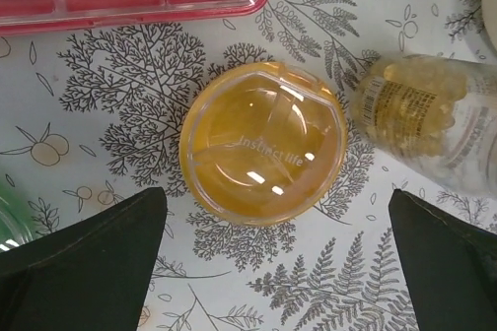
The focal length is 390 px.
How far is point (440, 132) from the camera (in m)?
0.137
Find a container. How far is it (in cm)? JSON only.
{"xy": [263, 144], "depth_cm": 17.4}
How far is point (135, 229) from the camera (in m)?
0.122
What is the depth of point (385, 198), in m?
0.221
